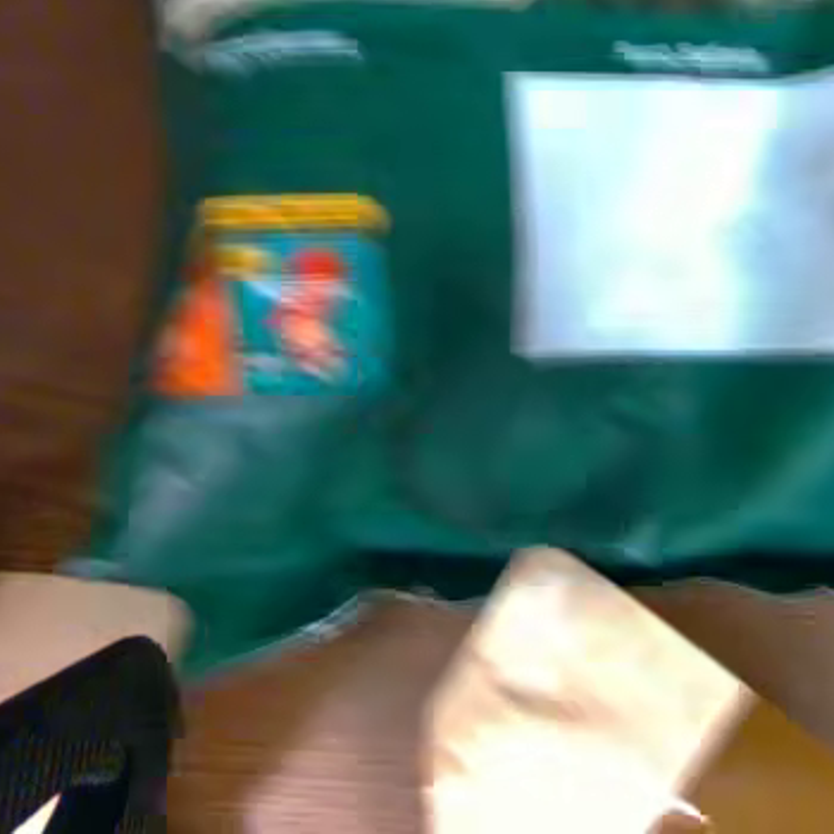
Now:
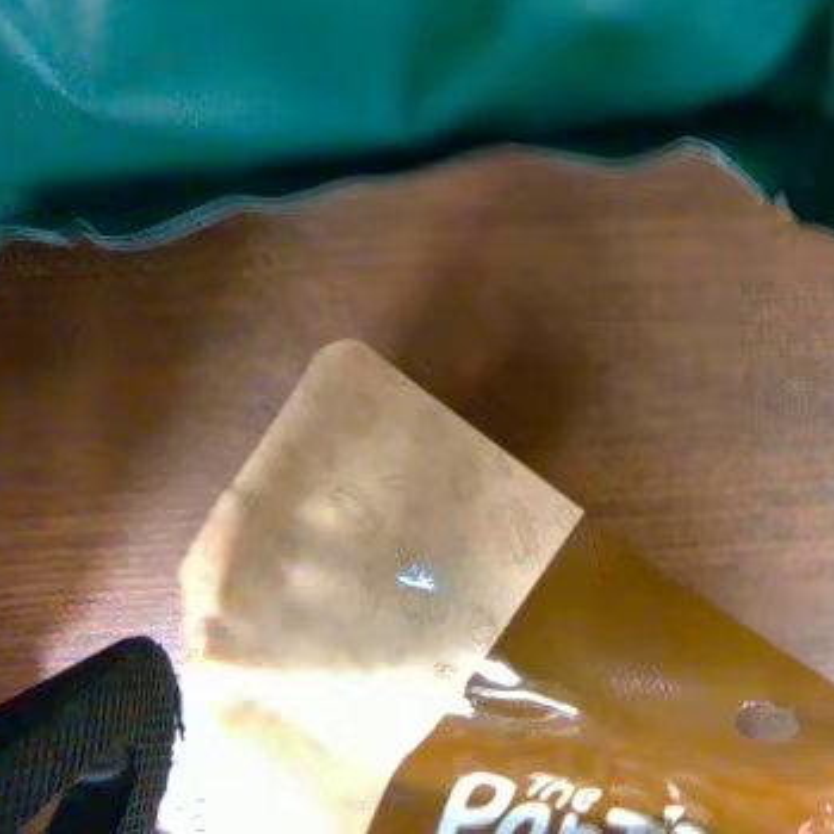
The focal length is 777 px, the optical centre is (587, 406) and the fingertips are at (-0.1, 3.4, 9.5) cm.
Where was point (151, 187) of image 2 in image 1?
[465, 569]
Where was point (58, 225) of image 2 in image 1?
[403, 586]
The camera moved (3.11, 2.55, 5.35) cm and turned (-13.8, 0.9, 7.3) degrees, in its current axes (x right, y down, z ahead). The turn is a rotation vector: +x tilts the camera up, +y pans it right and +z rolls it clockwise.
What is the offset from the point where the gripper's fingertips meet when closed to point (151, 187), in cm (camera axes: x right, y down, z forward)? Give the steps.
In image 1: (465, 569)
Lens distortion: small
Corrected for the turn = (465, 569) rotated by (13.8, -0.9, -7.3) degrees = (465, 395)
Parallax in x = 465 - 151 = 314 px
Pixels from centre = 465 - 587 = -122 px
Depth = (focal length · move right - pixels from centre · move ahead) / parallax = (777 · 3.11 - (-122) · 5.35) / 314 = (2416.47 - (-652.7)) / 314 = 3069.17 / 314 = 9.8 cm
Right of the camera = (x - centre x) · depth / focal length = (151 - 587) · 9.8 / 777 = -5.5 cm
Down from the camera = (y - centre y) · depth / focal length = (187 - 406) · 9.8 / 777 = -2.8 cm
Offset = (right, down, depth) - fingertips = (-5.5, -2.8, 9.8) - (-0.1, 3.4, 9.5) = (-5.4, -6.2, 0.3) cm
Between the fingers? no
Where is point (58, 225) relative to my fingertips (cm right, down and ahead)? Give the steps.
In image 1: (403, 586)
Lens distortion: small
Corrected for the turn = (403, 586) rotated by (13.8, -0.9, -7.3) degrees = (408, 418)
Parallax in x = 408 - 58 = 350 px
Pixels from centre = 408 - 587 = -179 px
Depth = (focal length · move right - pixels from centre · move ahead) / parallax = (777 · 3.11 - (-179) · 5.35) / 350 = (2416.47 - (-957.65)) / 350 = 3374.12 / 350 = 9.6 cm
Right of the camera = (x - centre x) · depth / focal length = (58 - 587) · 9.6 / 777 = -6.5 cm
Down from the camera = (y - centre y) · depth / focal length = (225 - 406) · 9.6 / 777 = -2.2 cm
Offset = (right, down, depth) - fingertips = (-6.5, -2.2, 9.6) - (-0.1, 3.4, 9.5) = (-6.4, -5.6, 0.1) cm
Between the fingers? no
